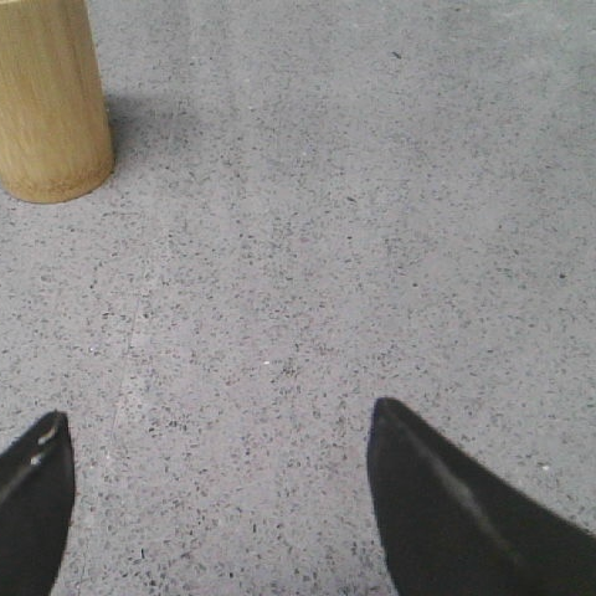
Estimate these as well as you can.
Sideways adjustment for the bamboo holder at <22, 55>? Give it in mm. Answer: left: 97
how much up/down does the arm need to go, in the end effector's frame, to face the bamboo holder at <22, 55> straight on
Give it in mm. Answer: up: 71
In the approach direction, what's the distance between the fingertips and the bamboo holder at <22, 55>? Give it in mm. Just the number. Answer: 228
